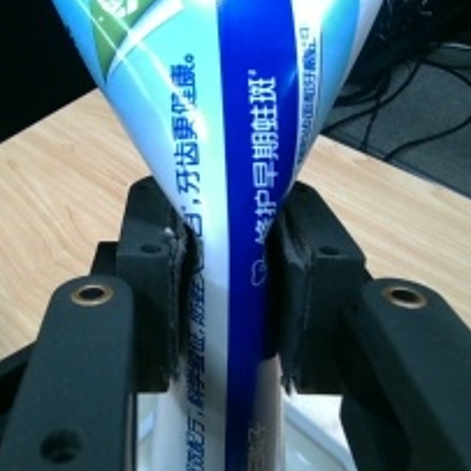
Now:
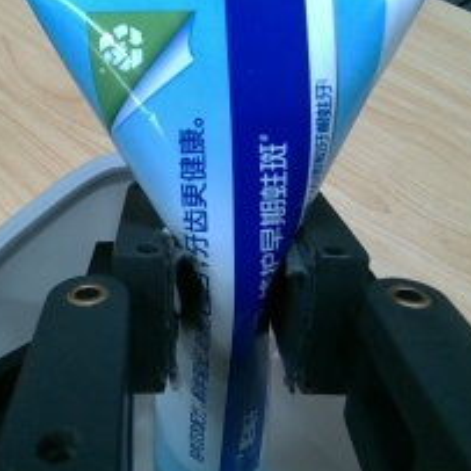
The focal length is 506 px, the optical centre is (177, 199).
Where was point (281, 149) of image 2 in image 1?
moved
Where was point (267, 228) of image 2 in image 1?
moved
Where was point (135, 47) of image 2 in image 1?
moved
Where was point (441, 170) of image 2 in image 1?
hidden
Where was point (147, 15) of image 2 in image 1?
moved
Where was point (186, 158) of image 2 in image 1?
moved
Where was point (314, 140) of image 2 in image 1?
moved
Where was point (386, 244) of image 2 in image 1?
hidden
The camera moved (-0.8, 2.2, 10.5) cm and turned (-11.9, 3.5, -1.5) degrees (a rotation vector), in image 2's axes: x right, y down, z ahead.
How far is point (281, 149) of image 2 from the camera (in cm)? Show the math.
Same point in image 1: it moved, so can't triangulate
Estimated depth ≈ 7.4 cm
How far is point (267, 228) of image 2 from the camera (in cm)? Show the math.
Same point in image 1: it moved, so can't triangulate
Estimated depth ≈ 7.8 cm
